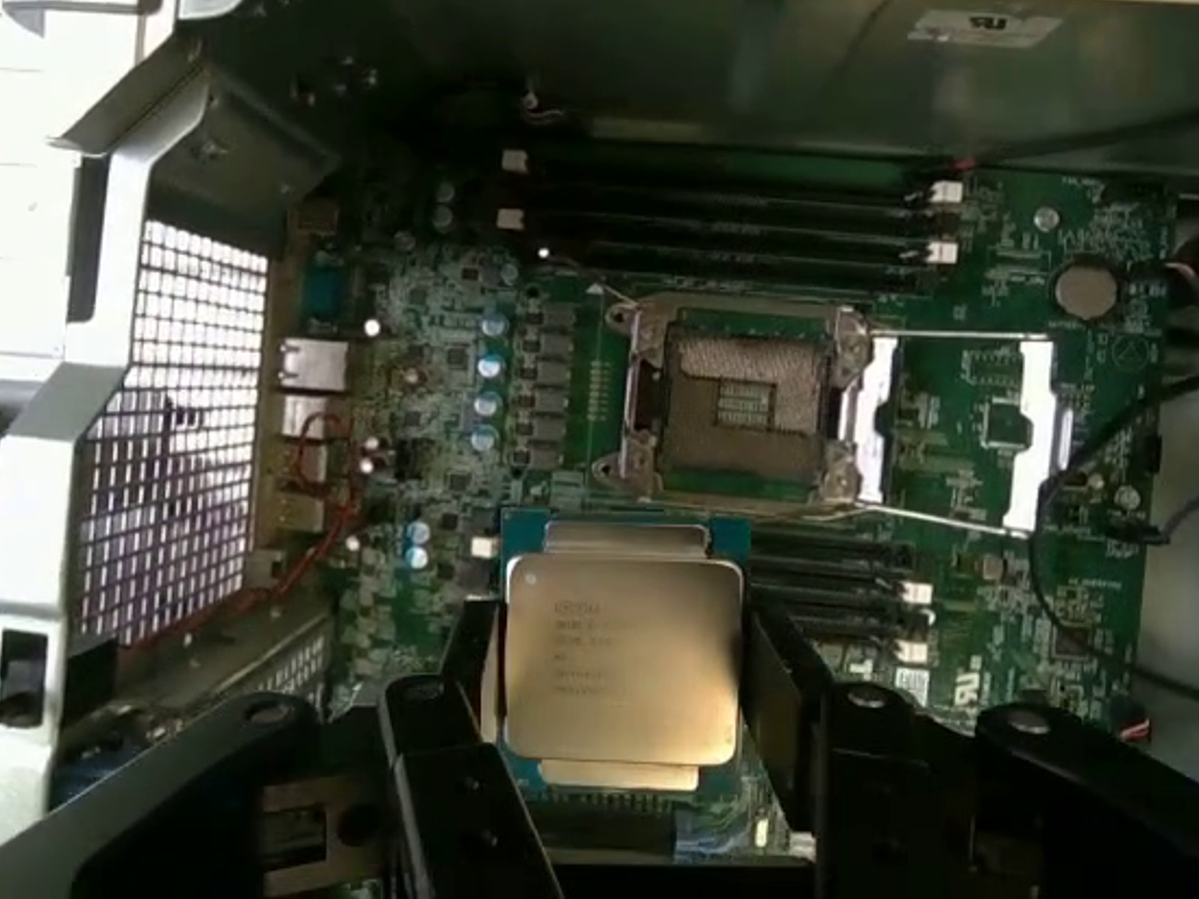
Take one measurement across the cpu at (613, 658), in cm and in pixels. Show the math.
Real span ≈ 4.5 cm
Edges: (609, 791), (618, 517)
Apparent span = √((618 − 609)² + (791 − 517)²) = 274 px
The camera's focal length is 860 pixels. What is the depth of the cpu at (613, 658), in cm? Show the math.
Distance = focal length × real span / apparent span = 860 × 4.5 / 274 = 14.1 cm
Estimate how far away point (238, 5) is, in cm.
17.4
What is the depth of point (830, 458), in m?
0.304
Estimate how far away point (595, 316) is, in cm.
31.8
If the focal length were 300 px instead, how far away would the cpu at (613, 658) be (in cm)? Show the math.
Distance = focal length × real span / apparent span = 300 × 4.5 / 274 = 4.9 cm
